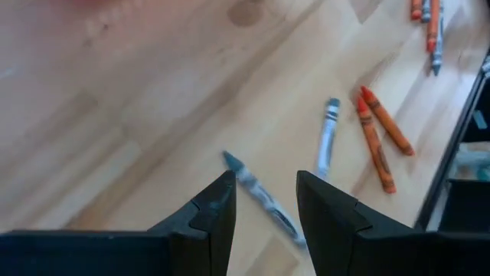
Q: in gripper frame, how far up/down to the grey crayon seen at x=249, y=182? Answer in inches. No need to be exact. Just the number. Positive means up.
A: -1
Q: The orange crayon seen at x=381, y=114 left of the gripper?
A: No
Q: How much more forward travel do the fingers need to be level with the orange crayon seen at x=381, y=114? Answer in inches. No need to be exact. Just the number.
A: 5
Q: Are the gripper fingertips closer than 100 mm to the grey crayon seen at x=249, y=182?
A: Yes
